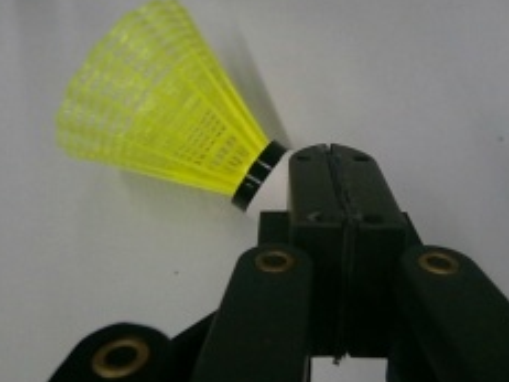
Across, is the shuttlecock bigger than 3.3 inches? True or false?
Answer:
False
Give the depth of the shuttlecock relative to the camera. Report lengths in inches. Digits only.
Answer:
6.0
